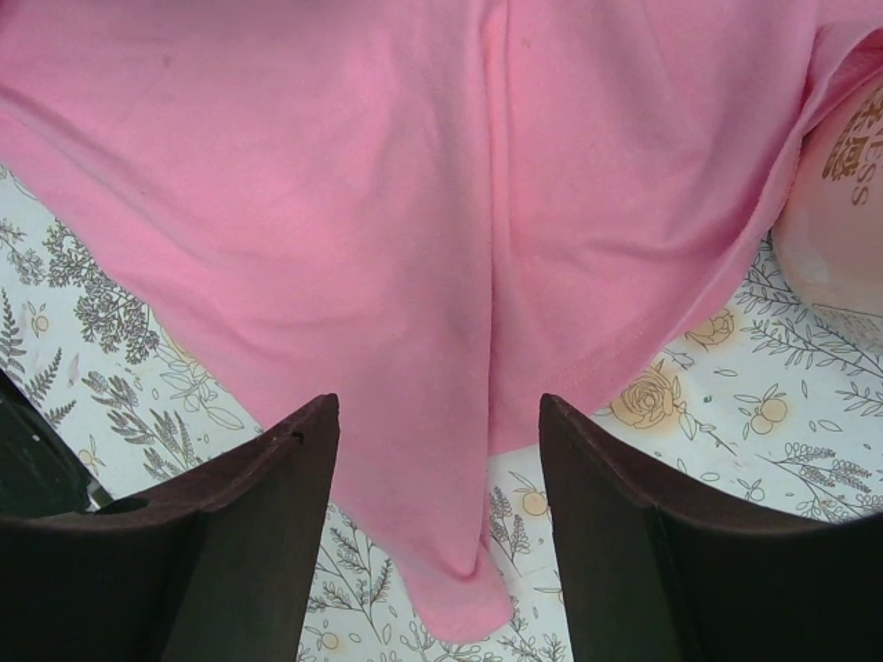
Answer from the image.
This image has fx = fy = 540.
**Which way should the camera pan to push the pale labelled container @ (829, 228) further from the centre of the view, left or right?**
Left

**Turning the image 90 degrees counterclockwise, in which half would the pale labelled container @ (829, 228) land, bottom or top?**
Top

